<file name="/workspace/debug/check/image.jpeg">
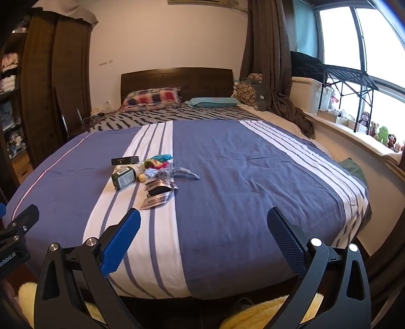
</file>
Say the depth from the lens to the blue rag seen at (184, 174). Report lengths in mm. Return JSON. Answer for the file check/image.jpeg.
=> {"value_mm": 411}
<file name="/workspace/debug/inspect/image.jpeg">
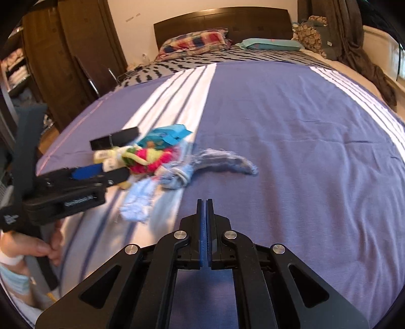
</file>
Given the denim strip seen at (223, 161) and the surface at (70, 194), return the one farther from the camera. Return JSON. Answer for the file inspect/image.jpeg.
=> {"value": "denim strip seen at (223, 161)"}
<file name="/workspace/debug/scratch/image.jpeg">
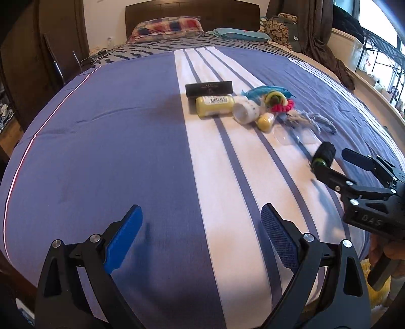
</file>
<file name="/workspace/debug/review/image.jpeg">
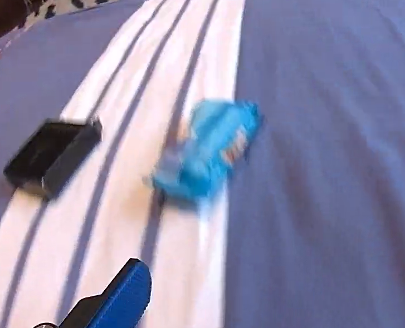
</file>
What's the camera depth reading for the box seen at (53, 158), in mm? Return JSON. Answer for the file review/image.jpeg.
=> {"value_mm": 262}
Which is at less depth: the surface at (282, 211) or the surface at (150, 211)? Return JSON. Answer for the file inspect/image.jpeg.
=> {"value": "surface at (282, 211)"}
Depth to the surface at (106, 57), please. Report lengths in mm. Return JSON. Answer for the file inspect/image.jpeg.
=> {"value_mm": 1230}
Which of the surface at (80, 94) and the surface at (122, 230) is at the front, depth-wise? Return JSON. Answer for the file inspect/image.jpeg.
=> {"value": "surface at (122, 230)"}
